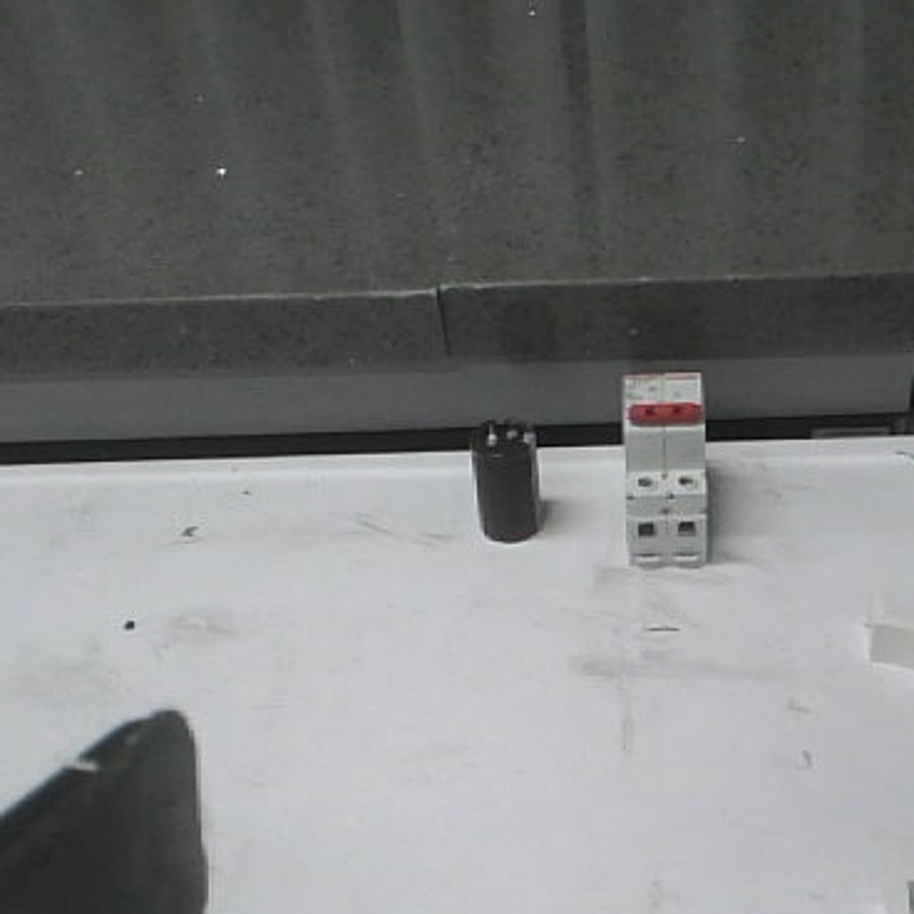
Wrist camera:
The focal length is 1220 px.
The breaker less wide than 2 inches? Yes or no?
yes

